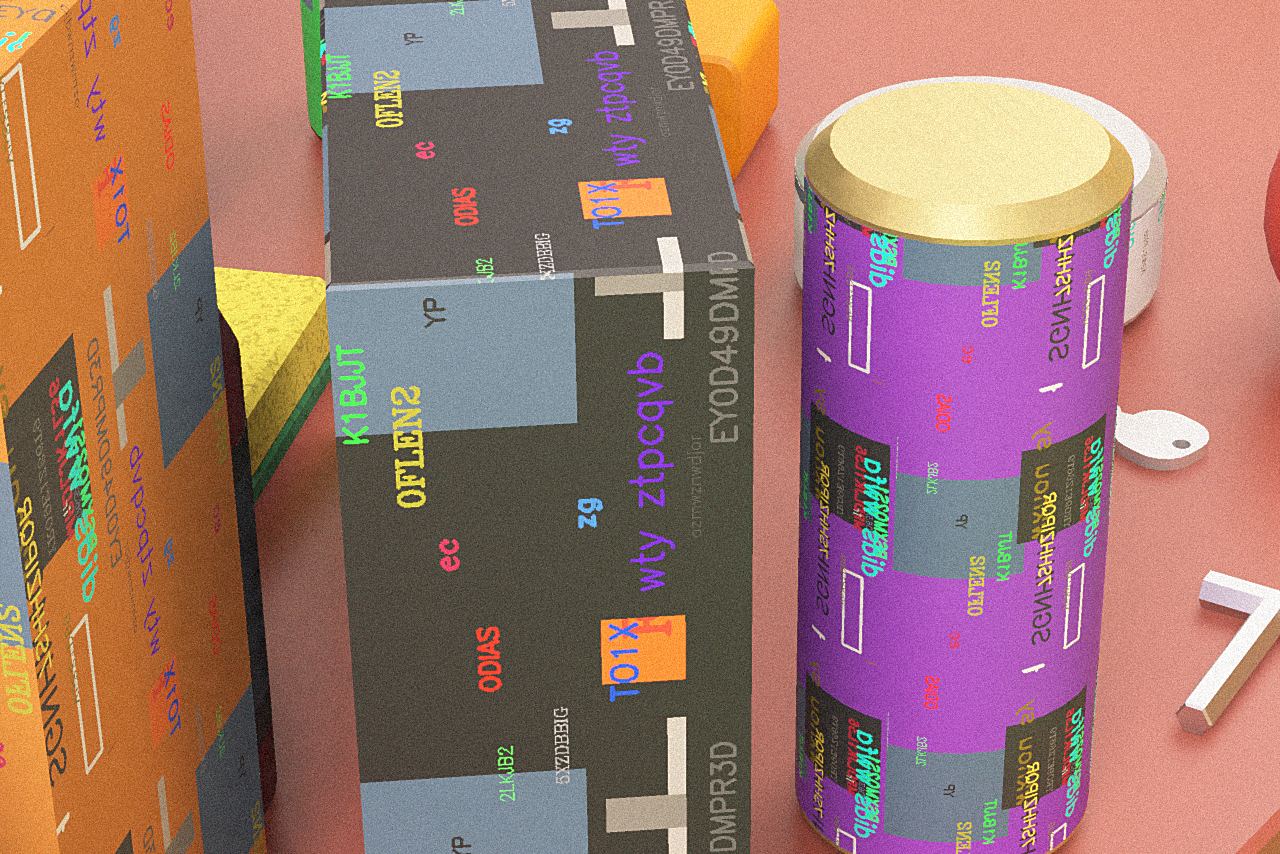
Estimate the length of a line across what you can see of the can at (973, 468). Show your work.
Actual span ≈ 5.2 cm
Endpoints: (800, 466), (1112, 471)
Span in the image = sqrt((1112 - 800)^2 + (471 - 466)^2) = 312 px
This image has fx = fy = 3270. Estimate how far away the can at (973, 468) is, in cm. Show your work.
Distance = focal length * actual span / span in the image = 3270 * 5.2 / 312 = 54.5 cm
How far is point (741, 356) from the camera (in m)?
0.45
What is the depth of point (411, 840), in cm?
49.0
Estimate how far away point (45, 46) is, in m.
0.42
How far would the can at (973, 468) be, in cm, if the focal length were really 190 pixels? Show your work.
Distance = focal length * actual span / span in the image = 190 * 5.2 / 312 = 3.2 cm
